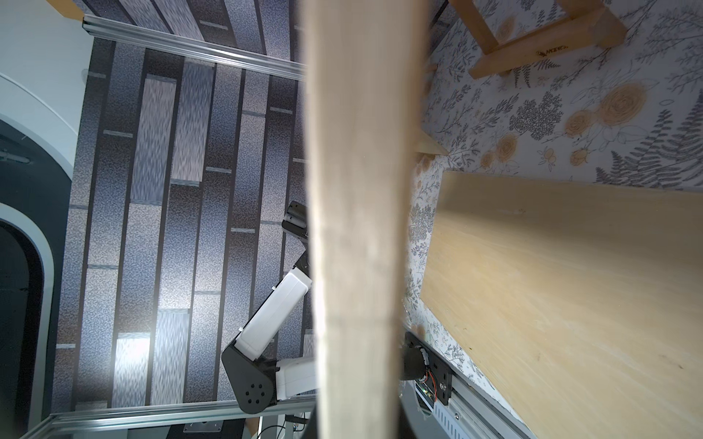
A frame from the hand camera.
1. How far away does pixel (603,291) sit from the point where this was shot in millimetres? Roughly is fine.
254
2. Of the two, pixel (551,364) and pixel (189,332), which one is farther back?
pixel (189,332)
3. Tell me the distance from the viewpoint to pixel (494,298). Answer in millimetres. Roughly is fine.
389
4. If I'm looking through this camera, how far away is pixel (475,51) in millimetres? Roughly is fine.
487
5. What's the distance from my viewpoint to pixel (190,281) in millimetres? Roughly is fine.
728
6. please estimate depth for pixel (441,87)
Answer in millimetres. Roughly is fine.
601
